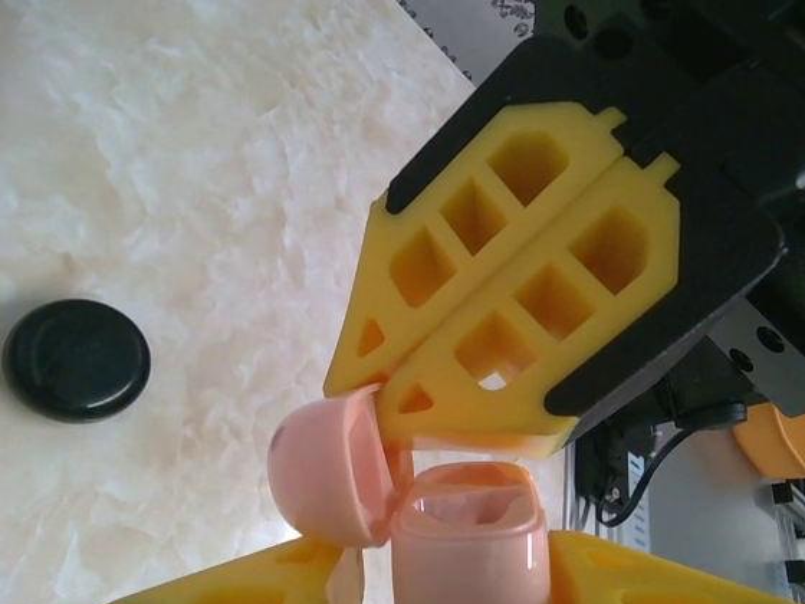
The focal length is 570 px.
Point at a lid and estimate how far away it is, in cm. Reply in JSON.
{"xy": [75, 355], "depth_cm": 21.3}
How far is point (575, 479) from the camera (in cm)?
46.4
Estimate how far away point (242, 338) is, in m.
0.286
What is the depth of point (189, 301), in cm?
27.2
